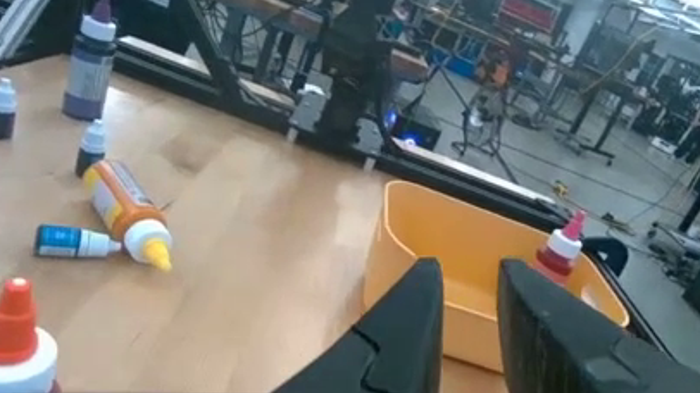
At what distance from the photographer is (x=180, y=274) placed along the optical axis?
0.39 metres

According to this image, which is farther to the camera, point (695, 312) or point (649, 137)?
point (649, 137)

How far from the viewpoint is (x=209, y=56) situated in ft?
2.36

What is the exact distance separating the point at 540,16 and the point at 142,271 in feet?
13.97

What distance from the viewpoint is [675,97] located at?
3972mm

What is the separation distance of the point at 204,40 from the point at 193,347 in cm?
47.9

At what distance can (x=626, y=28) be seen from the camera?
13.031 feet

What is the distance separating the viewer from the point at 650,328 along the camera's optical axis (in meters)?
0.57

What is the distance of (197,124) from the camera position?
659mm

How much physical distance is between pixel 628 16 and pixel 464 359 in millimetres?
4326

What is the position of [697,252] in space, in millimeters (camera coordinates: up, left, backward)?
(-401, -2486, -3719)

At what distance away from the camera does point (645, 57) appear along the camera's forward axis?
397.3 cm

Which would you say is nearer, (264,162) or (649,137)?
(264,162)

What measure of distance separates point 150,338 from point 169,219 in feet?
0.46

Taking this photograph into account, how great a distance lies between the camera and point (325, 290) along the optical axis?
0.43m

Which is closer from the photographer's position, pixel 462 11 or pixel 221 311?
pixel 221 311

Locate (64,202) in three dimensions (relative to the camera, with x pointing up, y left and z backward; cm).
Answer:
(-0.5, 20.2, -42.4)
